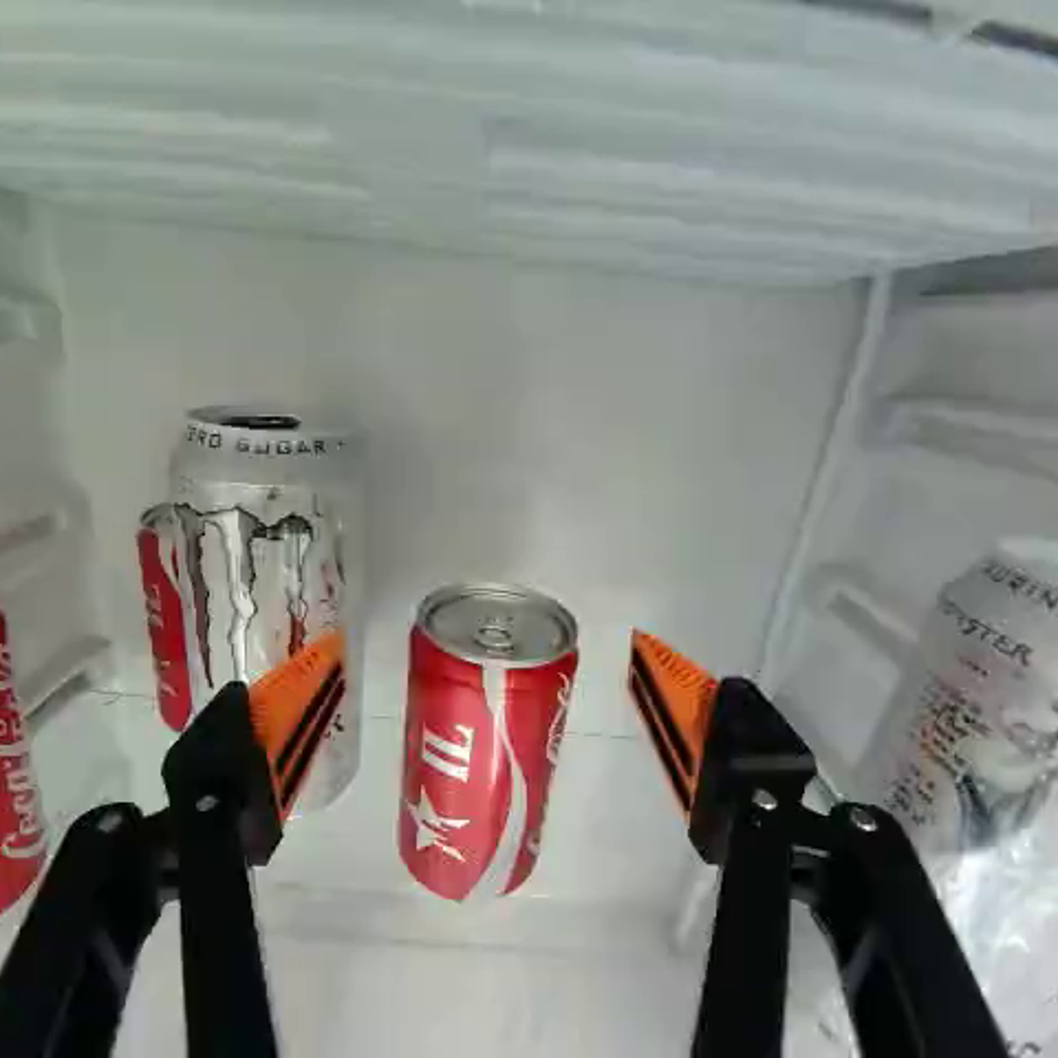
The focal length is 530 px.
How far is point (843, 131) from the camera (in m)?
0.09
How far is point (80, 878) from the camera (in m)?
0.10
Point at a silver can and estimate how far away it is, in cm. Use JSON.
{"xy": [1034, 772], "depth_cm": 10.6}
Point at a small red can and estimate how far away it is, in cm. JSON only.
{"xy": [492, 763], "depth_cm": 16.3}
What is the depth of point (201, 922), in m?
0.09
